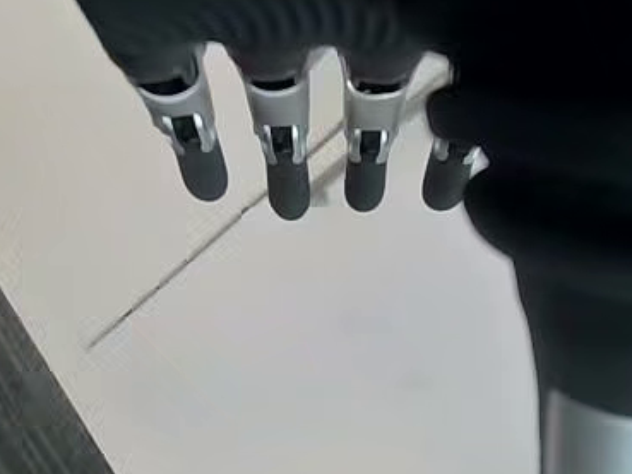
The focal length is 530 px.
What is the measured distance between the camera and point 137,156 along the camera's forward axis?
18.80 inches

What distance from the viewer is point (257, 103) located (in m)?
0.156

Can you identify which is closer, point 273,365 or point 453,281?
point 453,281

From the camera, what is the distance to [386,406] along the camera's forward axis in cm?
38.2

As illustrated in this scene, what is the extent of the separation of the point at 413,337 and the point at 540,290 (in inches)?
11.90

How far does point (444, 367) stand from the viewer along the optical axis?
34.6 centimetres

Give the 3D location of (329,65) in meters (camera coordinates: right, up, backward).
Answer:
(0.009, 0.100, -0.338)

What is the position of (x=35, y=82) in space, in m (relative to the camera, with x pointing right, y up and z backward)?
(-0.254, 0.136, -0.535)

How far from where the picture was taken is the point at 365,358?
384mm

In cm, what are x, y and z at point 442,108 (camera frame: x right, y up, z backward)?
(1.5, 1.5, -6.6)

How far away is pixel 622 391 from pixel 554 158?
0.098ft

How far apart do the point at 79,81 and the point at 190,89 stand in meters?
0.398

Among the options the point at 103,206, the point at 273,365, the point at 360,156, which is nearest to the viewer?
the point at 360,156

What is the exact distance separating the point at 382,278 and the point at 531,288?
0.298 meters

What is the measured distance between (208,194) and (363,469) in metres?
0.302

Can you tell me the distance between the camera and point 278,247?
0.410 meters

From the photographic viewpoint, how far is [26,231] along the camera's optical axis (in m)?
0.609

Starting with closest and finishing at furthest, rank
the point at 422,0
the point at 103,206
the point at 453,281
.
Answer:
the point at 422,0 < the point at 453,281 < the point at 103,206

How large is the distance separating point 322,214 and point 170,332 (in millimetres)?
221

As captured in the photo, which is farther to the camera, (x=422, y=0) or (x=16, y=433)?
(x=16, y=433)

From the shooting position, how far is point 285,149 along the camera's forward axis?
0.171 meters

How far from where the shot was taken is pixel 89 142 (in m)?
0.510
